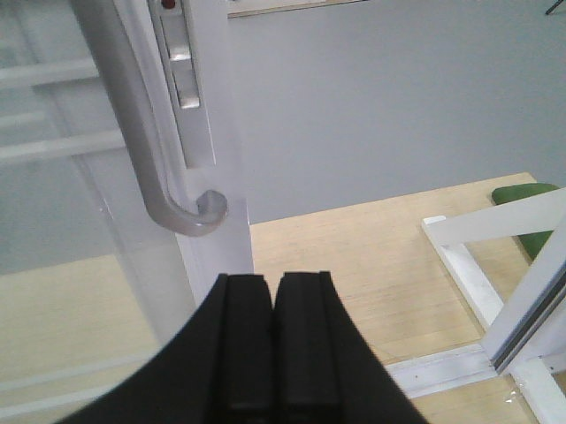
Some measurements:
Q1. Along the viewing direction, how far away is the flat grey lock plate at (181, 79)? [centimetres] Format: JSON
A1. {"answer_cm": 31.8}

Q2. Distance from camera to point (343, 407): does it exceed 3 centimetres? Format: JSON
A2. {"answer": true}

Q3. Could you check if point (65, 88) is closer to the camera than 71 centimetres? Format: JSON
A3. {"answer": true}

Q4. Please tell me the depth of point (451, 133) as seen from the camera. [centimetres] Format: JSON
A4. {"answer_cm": 171.5}

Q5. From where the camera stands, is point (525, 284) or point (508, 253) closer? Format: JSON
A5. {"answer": "point (525, 284)"}

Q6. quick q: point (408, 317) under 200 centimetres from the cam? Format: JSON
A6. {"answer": true}

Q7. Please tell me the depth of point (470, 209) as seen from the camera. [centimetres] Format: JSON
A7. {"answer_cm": 137.3}

